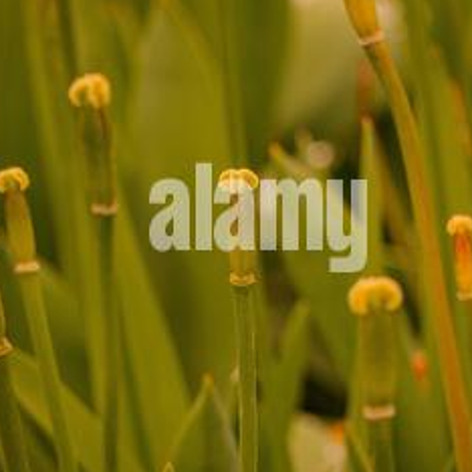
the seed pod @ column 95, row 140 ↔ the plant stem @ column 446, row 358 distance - 13.5 cm
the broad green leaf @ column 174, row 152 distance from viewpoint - 113.6 cm
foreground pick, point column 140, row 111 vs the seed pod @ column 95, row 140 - the seed pod @ column 95, row 140
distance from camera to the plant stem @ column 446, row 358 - 82.4 cm
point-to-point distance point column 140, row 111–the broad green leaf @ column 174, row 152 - 3.2 cm
